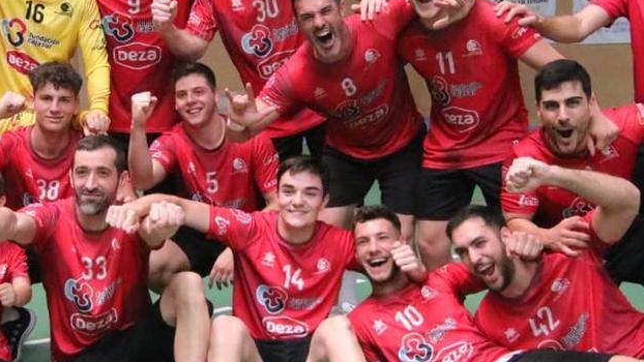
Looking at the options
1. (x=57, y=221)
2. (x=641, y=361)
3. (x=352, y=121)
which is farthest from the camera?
(x=352, y=121)

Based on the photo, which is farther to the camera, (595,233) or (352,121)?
(352,121)

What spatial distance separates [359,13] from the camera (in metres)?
5.18

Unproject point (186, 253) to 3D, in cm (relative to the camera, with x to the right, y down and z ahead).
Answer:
(-76, 41, 526)

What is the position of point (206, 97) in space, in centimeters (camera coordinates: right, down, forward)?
(-63, -46, 511)

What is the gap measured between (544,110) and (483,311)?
36.7 inches

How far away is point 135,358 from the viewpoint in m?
4.35

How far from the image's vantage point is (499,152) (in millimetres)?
5162

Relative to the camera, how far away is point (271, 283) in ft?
14.6

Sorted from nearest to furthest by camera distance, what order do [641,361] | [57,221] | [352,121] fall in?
[641,361], [57,221], [352,121]

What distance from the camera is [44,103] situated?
4.75m

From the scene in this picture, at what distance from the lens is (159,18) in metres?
5.10

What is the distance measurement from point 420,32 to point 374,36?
251 millimetres

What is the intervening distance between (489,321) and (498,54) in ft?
5.15

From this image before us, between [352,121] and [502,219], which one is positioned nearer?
[502,219]

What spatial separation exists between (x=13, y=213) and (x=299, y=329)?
1425mm

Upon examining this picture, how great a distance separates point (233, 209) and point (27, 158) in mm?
1153

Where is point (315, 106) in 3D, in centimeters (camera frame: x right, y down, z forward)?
(-4, -42, 524)

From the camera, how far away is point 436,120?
536cm

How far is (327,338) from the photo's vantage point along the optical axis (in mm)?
4068

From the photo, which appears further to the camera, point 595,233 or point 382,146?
point 382,146

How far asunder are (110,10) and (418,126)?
2004 millimetres

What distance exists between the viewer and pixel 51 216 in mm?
4363
